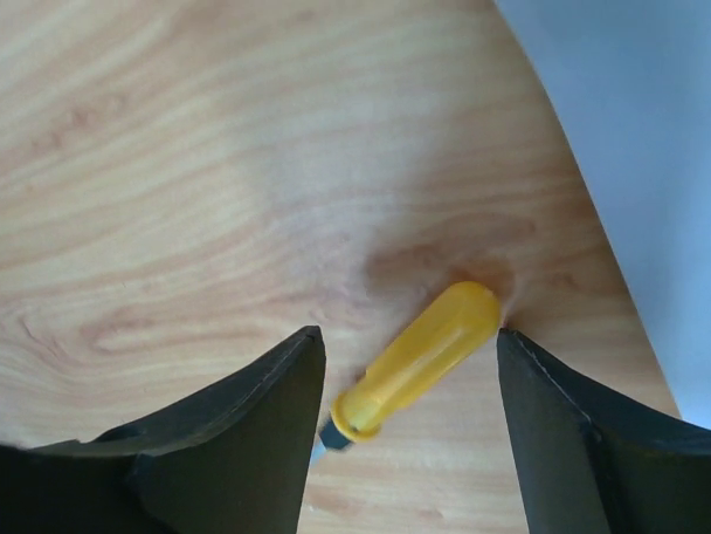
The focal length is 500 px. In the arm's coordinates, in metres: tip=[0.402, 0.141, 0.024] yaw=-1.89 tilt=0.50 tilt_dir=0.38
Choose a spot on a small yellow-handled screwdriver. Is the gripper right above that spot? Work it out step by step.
Small yellow-handled screwdriver: pixel (423, 357)
Going straight down, the gripper lands at: (396, 339)
Offset right in the image ≈ 0.009 m
Offset up in the image ≈ -0.002 m
Image right, in the arm's axes = (cos(yaw), sin(yaw)) = (cos(-1.89), sin(-1.89)) = (-0.314, -0.949)
Image up, in the arm's axes = (-sin(yaw), cos(yaw)) = (0.949, -0.314)
Move = offset right · image right + offset up · image up = 0.009 · (-0.314, -0.949) + (-0.002) · (0.949, -0.314) = (-0.005, -0.008) m
Goal = tip + move = (0.402, 0.141) + (-0.005, -0.008) = (0.397, 0.133) m
Length of the move = √((-0.005)² + (-0.008)²) = 0.009 m
Lined up (within 0.02 m)? 0.009 < 0.02, so yes
